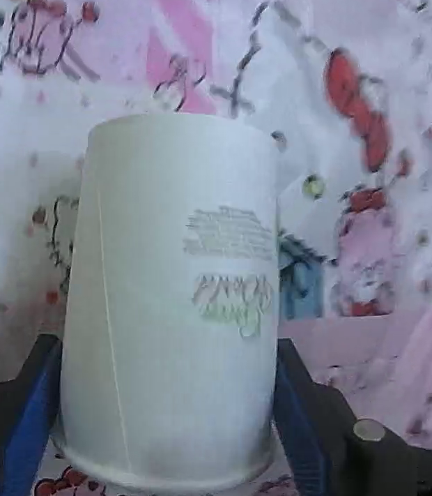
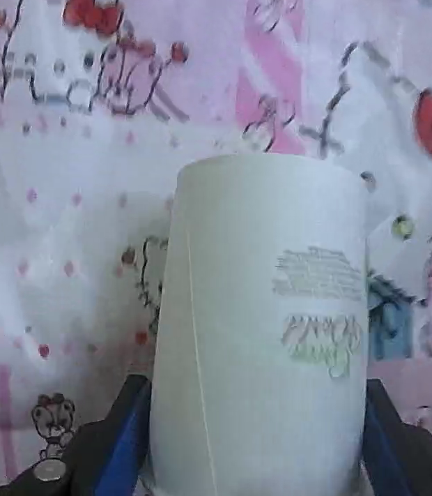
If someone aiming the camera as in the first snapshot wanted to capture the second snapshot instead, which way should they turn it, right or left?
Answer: left
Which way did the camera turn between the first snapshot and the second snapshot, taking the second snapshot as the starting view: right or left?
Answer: right
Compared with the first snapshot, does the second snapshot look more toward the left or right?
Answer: left
